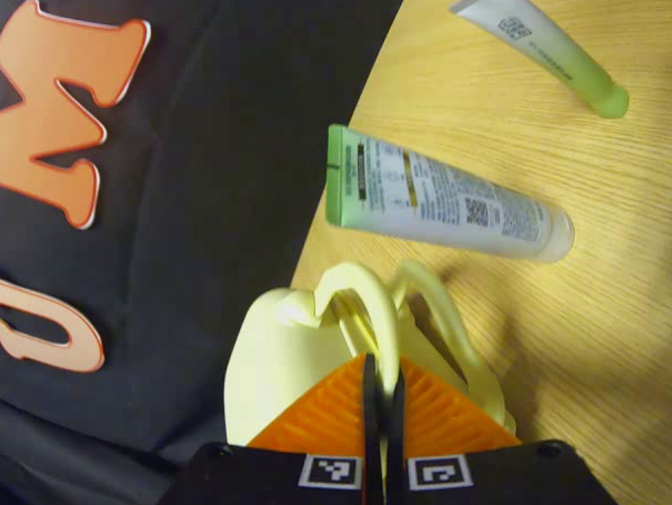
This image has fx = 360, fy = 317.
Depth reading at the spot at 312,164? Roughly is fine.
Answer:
Around 62 cm.
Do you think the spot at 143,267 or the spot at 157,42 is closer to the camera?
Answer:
The spot at 157,42 is in front.
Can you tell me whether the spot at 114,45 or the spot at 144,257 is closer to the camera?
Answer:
The spot at 114,45 is nearer.
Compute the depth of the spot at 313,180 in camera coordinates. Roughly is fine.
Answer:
About 64 cm.
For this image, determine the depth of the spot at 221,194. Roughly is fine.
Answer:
Close to 58 cm.
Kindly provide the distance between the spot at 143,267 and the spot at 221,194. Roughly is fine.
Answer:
It's about 21 cm.
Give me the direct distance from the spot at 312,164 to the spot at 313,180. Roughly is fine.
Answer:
I'd say 4 cm.
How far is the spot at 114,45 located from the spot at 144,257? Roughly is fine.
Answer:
Estimated: 41 cm.
